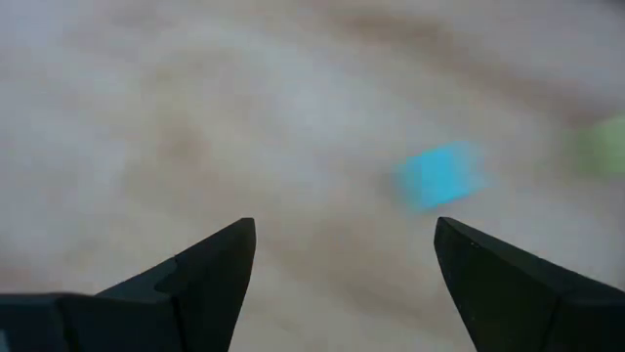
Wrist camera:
**Question:** what is distance of the point at (57, 36) to the camera
**Answer:** Close to 223 mm.

**Question:** How far do you reckon the cyan cube at (439, 174) is from the point at (96, 32)?
**Answer:** Straight line: 249 mm.

**Question:** distance from camera to the green cube at (601, 146)?
**Answer:** That's 192 mm.

**Question:** How far is the point at (235, 310) from the green cube at (601, 146)?
**Answer:** Close to 229 mm.

**Question:** Find the distance between the point at (481, 69) and the point at (57, 36).
**Answer:** 293 mm

